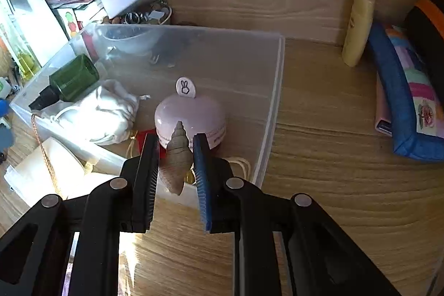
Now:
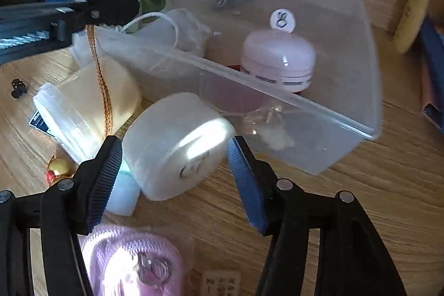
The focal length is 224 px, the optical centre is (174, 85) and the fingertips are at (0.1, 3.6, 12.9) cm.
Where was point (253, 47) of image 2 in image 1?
[163, 118]
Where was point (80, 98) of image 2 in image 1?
[35, 175]
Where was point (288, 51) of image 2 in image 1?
[190, 118]
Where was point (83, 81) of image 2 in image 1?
[36, 162]
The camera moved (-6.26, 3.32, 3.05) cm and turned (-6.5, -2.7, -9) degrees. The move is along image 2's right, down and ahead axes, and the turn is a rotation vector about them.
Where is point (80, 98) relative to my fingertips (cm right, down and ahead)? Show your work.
Match in image 1: (35, 175)
Lens distortion: too large to triangulate
Depth ≈ 13.7 cm
Right of the camera ≈ -6.1 cm
Down from the camera ≈ 0.9 cm
From the fingertips = (right, down, depth) − fingertips = (-6.1, 0.9, 13.7) − (0.1, 3.6, 12.9) = (-6.2, -2.7, 0.8) cm
Between the fingers? no
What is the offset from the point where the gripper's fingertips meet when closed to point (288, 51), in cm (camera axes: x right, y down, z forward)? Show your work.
Match in image 1: (190, 118)
Lens distortion: too large to triangulate
Depth ≈ 14.3 cm
Right of the camera ≈ 8.1 cm
Down from the camera ≈ -2.4 cm
From the fingertips = (right, down, depth) − fingertips = (8.1, -2.4, 14.3) − (0.1, 3.6, 12.9) = (8.0, -6.0, 1.4) cm
Between the fingers? no
